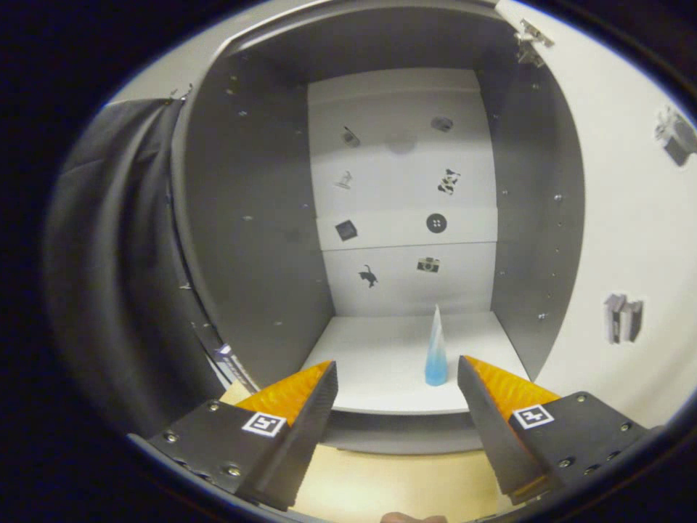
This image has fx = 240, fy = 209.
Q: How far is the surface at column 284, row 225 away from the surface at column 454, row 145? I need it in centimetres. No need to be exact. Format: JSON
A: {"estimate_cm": 34}
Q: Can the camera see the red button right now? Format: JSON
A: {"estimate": false}
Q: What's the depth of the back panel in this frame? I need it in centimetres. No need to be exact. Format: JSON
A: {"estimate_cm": 42}
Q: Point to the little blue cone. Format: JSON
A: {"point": [435, 349]}
